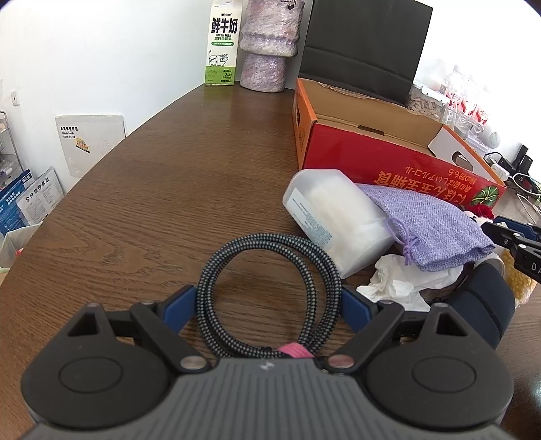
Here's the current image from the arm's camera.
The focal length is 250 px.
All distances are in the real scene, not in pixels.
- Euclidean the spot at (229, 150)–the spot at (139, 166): 0.116 meters
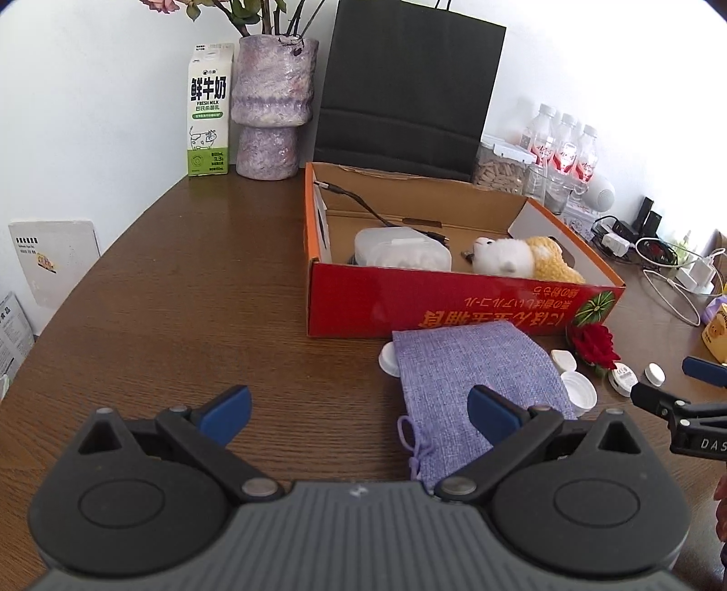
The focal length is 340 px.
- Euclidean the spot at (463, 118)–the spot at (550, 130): 0.231 meters
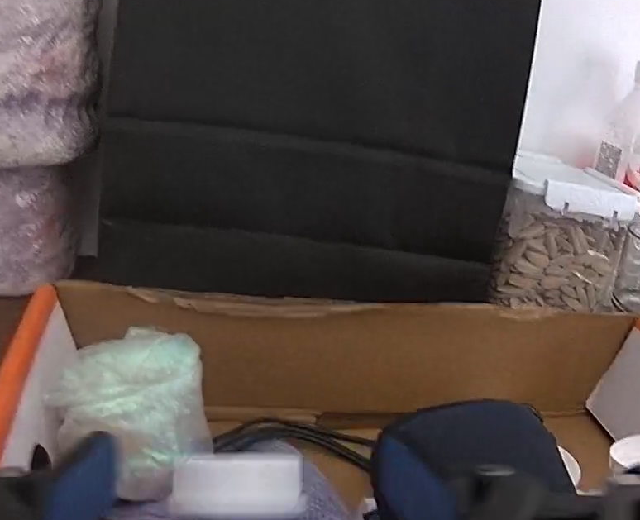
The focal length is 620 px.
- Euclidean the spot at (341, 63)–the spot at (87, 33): 0.164 meters
